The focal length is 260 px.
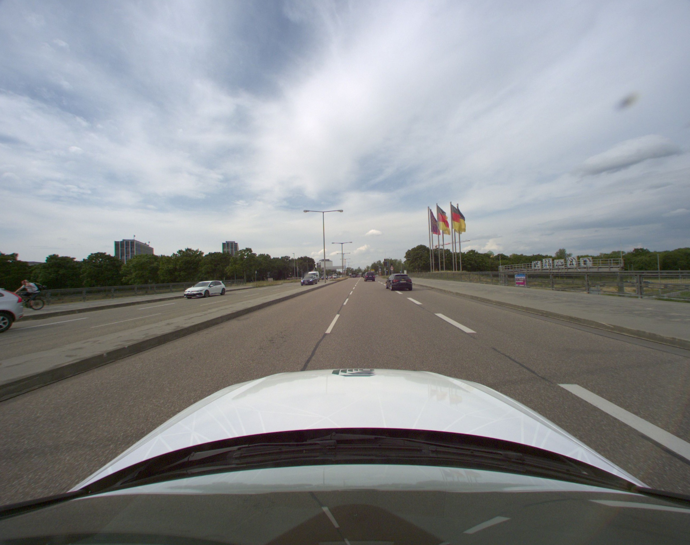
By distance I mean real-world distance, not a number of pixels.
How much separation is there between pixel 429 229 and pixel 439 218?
426 cm

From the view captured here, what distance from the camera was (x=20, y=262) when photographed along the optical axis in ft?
245

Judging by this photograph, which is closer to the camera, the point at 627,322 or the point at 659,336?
the point at 659,336

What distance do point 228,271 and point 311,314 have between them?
69.8m

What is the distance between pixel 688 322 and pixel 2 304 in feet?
67.4

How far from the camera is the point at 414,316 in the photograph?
8.76 m

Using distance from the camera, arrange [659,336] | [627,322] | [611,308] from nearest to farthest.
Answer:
[659,336], [627,322], [611,308]

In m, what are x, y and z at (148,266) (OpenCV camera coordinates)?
(-60.56, -1.25, 77.83)

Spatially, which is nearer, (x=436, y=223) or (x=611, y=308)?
(x=611, y=308)

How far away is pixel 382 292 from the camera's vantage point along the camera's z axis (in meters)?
20.2

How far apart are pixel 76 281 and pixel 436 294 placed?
108 meters

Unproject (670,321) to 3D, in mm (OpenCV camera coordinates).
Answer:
(7446, 1162, 5994)

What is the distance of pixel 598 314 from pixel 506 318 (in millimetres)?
2271

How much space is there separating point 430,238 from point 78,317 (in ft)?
234

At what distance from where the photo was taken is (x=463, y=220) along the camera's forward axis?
70835 mm

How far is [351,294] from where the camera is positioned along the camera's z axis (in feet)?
60.2

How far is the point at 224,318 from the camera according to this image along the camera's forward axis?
27.3 feet

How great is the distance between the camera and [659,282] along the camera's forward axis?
9.21 m

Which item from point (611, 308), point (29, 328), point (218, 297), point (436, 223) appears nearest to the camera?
point (611, 308)

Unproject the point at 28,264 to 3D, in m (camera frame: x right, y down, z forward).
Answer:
(-94.93, -1.75, 76.33)

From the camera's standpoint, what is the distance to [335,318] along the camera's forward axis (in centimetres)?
844

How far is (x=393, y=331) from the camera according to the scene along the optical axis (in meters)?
6.47

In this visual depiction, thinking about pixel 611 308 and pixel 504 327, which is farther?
pixel 611 308
